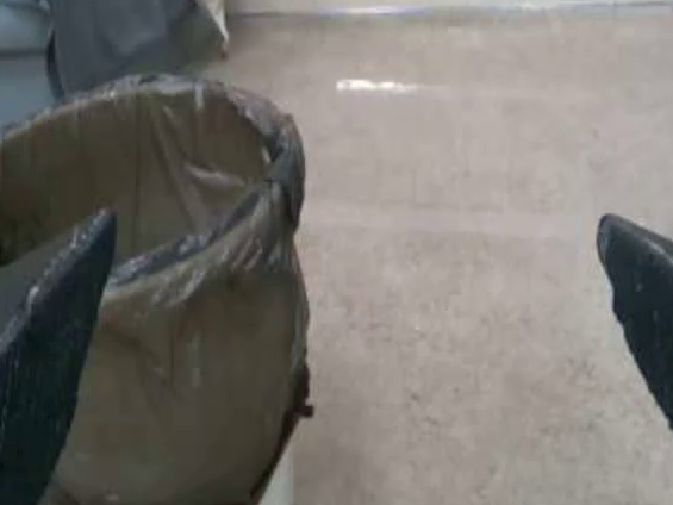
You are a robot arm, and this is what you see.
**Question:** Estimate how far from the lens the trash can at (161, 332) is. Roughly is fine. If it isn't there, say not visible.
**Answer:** 29 centimeters

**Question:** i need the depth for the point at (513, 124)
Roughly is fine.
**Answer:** 103 centimeters

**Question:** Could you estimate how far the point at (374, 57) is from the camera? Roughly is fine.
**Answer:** 131 centimeters

